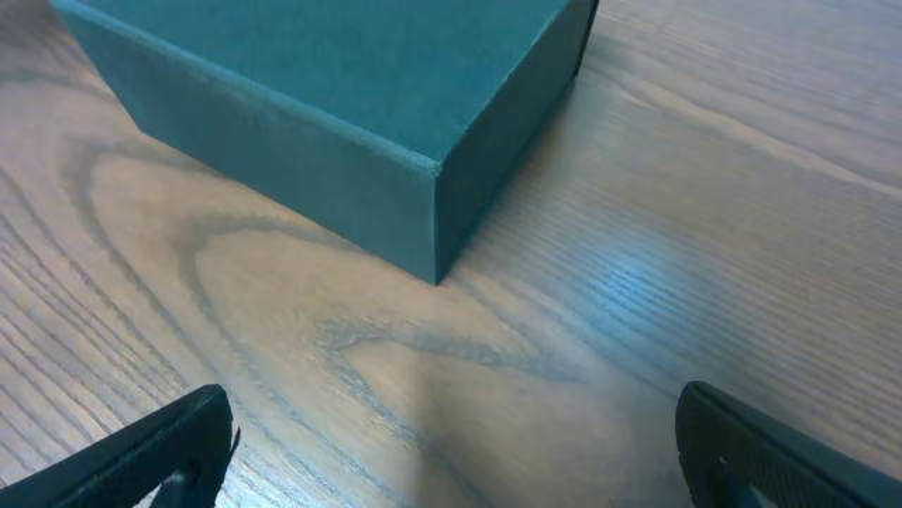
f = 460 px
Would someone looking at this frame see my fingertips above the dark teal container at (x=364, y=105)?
no

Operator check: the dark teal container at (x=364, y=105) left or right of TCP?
left

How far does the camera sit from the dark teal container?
0.16 m

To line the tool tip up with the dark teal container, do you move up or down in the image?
up

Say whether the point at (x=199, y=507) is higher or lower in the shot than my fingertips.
lower

